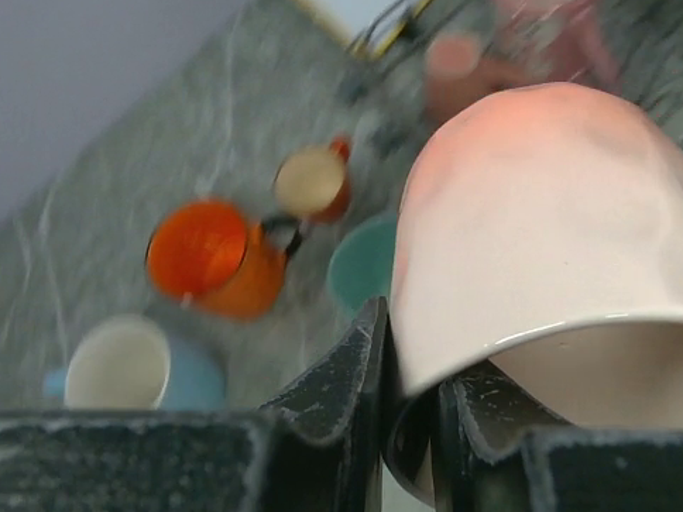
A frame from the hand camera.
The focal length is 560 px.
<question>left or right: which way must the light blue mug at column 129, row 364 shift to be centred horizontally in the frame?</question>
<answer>right</answer>
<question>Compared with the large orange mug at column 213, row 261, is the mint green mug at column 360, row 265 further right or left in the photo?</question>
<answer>right</answer>
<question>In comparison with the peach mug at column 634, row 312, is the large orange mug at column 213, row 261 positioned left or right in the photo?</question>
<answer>left</answer>
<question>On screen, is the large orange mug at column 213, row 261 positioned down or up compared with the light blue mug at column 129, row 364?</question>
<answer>up</answer>
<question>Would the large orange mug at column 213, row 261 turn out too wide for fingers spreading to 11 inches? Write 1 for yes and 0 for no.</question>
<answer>0</answer>
